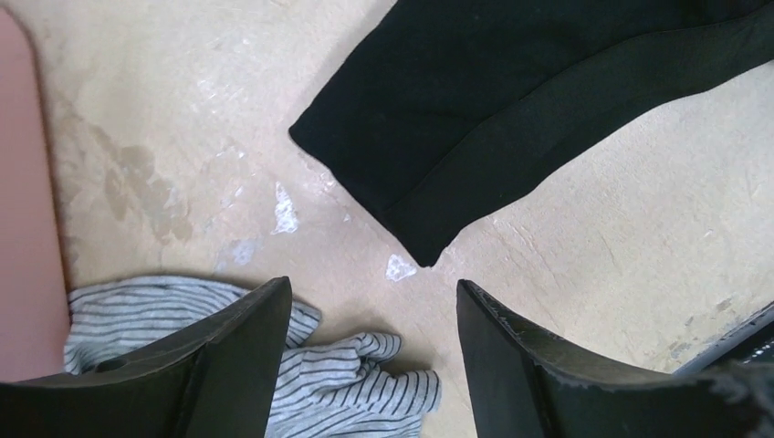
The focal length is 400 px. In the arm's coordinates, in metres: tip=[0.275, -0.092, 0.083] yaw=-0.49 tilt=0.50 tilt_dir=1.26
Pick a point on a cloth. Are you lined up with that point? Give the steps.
Cloth: at (342, 399)
Spot straight below the gripper: (388, 226)
Error right in the picture: about -0.023 m
Error up in the picture: about -0.096 m
Picture right, in the arm's axes = (cos(yaw), sin(yaw)) = (cos(-0.49), sin(-0.49)) = (0.882, -0.471)
Picture up, in the arm's axes = (-sin(yaw), cos(yaw)) = (0.471, 0.882)
Move = error right * picture right + error up * picture up = -0.023 * (0.882, -0.471) + (-0.096) * (0.471, 0.882) = (-0.066, -0.074) m
Target = tip + move = (0.275, -0.092) + (-0.066, -0.074) = (0.209, -0.166) m
Length of the move = sqrt((-0.066)^2 + (-0.074)^2) = 0.099 m
Lined up (within 0.02 m)? 0.099 >= 0.02, so no
